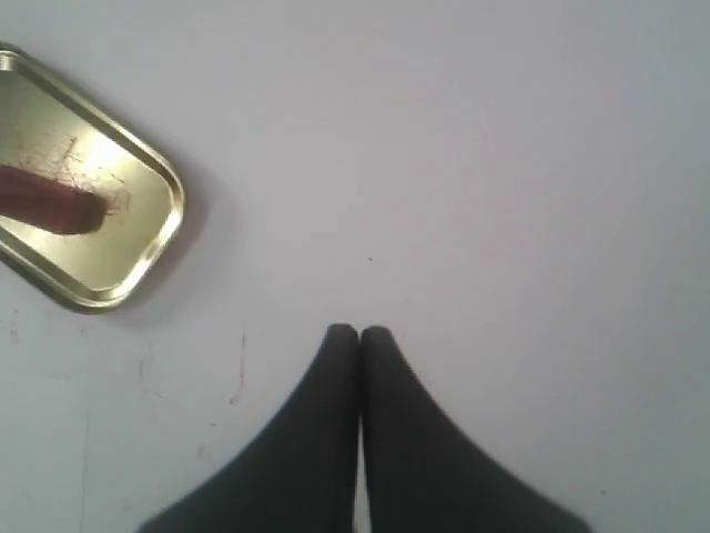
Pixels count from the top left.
(1) So how far is the spot at pixel [210, 269] from the red stamp @ [50, 204]?
Solution: 81 millimeters
(2) Q: distance between the spot at pixel [117, 451] and the spot at pixel [435, 54]?
Solution: 241 millimeters
(3) What's the depth to the red stamp @ [50, 204]?
Solution: 261 millimeters
(4) Report the depth value at the spot at pixel [48, 30].
Solution: 268 millimeters
(5) Give me the range from the camera to the spot at pixel [284, 190].
Solution: 263 millimeters
(6) From this vantage point, how far off is the spot at pixel [435, 54]?
Solution: 267 millimeters
